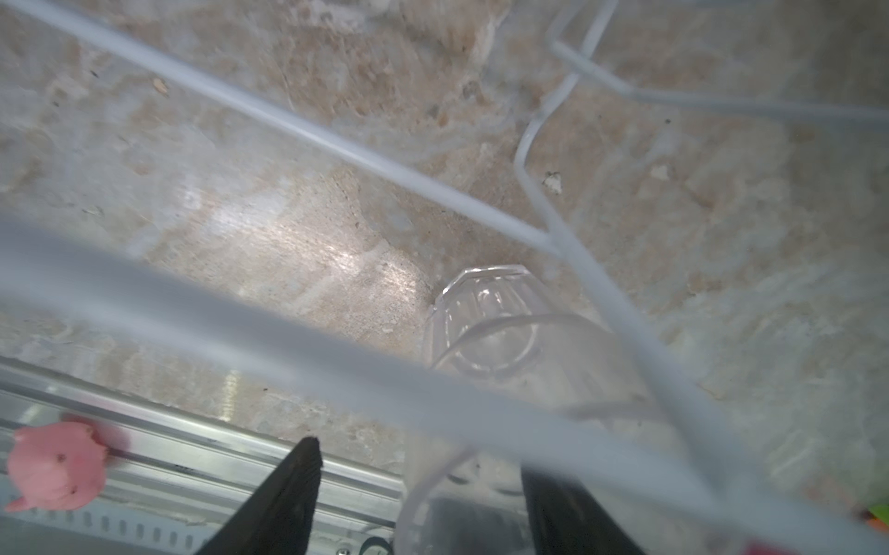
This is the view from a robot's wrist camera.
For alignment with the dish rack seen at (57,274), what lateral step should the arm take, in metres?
Relative to the jaws, the side-to-side position of the dish rack seen at (57,274) is 0.166 m to the left.
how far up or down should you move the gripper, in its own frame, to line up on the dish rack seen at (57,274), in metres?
The up/down offset of the dish rack seen at (57,274) from the tool axis, in the gripper's own frame, is 0.024 m up.
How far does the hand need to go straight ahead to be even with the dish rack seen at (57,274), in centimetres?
The along-axis distance from the fingertips to the dish rack seen at (57,274) works out to 6.8 cm.
